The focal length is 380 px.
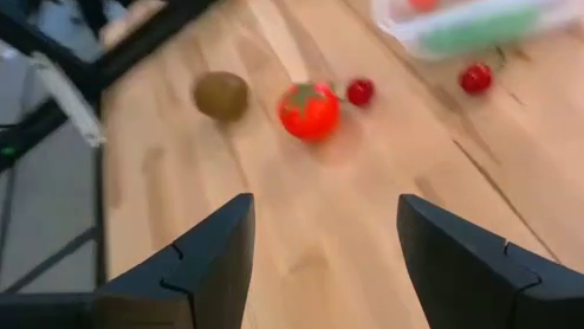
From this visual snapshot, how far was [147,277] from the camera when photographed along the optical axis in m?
0.06

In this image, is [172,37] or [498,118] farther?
[172,37]

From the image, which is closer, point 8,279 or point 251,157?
point 251,157

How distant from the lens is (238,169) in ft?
1.30

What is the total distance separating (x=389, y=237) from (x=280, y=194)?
11.0cm

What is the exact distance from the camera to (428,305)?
0.09 meters

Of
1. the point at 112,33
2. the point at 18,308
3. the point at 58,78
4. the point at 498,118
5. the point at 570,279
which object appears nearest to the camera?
the point at 18,308

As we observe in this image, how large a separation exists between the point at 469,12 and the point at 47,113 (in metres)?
0.66

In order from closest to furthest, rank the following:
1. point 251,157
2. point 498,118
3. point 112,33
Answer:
point 498,118
point 251,157
point 112,33

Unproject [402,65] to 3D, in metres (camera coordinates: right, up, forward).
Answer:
(0.102, 0.092, 0.351)

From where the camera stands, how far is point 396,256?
280 millimetres

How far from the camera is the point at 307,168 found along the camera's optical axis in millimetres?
354

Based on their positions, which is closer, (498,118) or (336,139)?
(498,118)

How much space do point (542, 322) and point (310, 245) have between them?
26.7cm

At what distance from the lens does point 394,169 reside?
1.018 feet

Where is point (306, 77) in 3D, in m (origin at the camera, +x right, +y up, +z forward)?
(0.016, 0.092, 0.405)

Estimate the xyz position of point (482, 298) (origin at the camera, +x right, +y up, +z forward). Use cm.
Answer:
(3.4, -2.4, 6.9)

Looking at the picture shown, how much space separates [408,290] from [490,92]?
16.4 centimetres

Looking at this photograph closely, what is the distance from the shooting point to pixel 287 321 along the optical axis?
11.78 inches

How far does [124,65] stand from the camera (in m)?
0.61

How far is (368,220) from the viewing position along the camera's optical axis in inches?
11.92

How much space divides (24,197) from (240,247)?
2922 mm

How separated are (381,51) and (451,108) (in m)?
0.10
